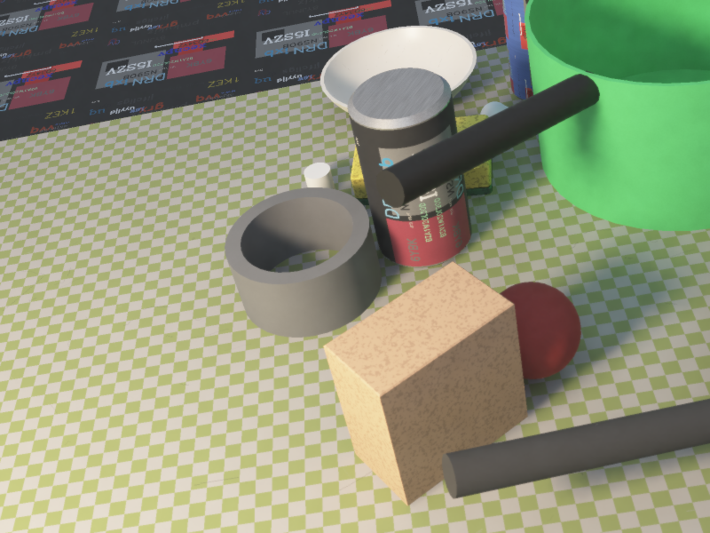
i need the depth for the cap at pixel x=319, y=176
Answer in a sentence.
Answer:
It's 77.4 centimeters away.
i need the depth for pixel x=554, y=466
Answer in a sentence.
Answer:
It's 49.6 centimeters away.
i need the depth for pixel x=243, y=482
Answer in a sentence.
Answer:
It's 59.9 centimeters away.
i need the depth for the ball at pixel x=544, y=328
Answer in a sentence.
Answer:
It's 57.9 centimeters away.
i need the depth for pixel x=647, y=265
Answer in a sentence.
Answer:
It's 66.9 centimeters away.
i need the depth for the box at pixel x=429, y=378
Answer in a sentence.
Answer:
It's 52.4 centimeters away.
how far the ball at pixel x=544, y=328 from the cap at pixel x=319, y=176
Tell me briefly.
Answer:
Estimated: 25.7 centimeters.
